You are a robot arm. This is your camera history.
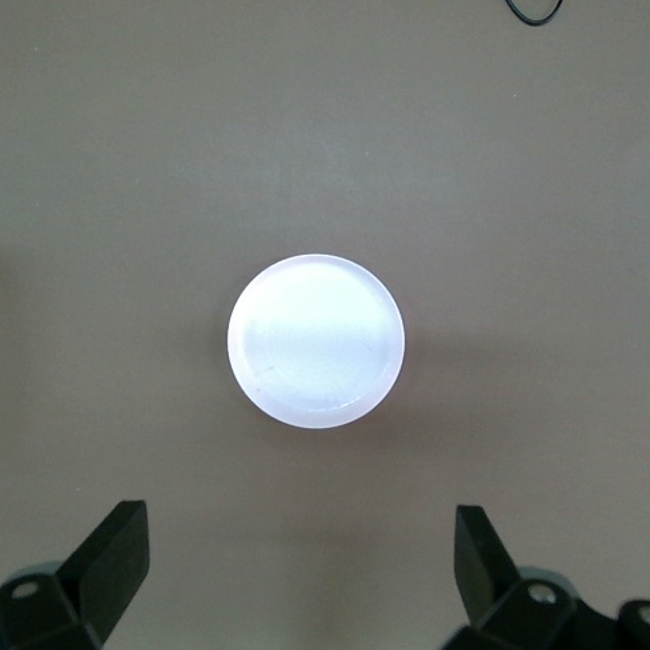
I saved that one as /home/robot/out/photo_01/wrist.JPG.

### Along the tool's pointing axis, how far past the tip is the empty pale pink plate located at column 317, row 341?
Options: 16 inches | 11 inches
16 inches

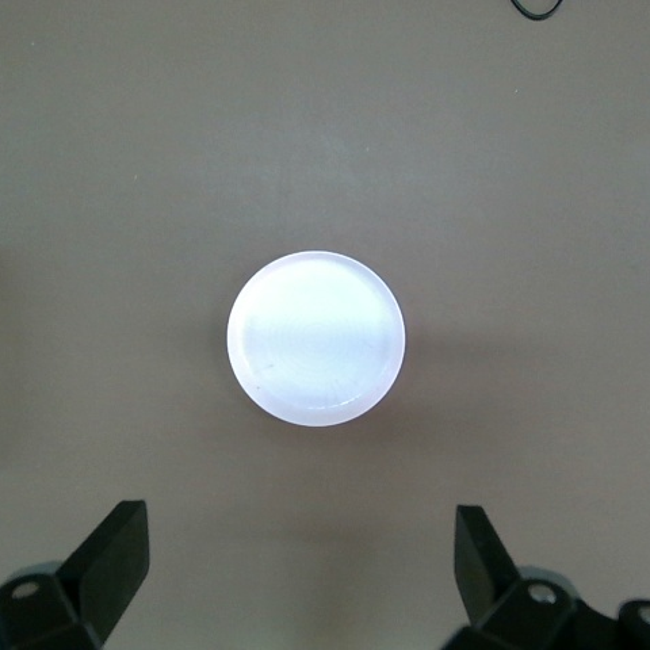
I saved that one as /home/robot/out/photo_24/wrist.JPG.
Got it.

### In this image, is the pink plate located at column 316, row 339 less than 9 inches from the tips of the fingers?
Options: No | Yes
No

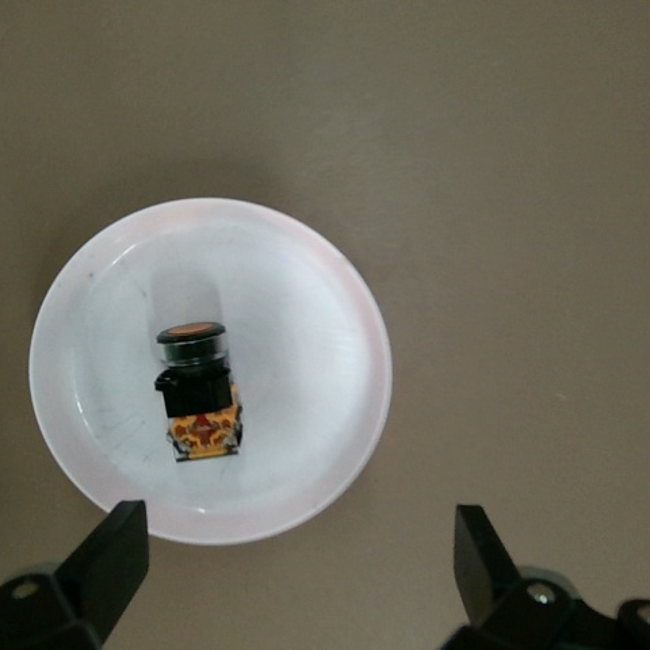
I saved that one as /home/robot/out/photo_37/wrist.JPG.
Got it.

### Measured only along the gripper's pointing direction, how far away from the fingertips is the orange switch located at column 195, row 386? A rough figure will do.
4 inches.

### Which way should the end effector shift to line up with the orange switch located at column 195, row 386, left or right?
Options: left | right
left

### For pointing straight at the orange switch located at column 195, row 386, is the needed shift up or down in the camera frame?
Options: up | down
up

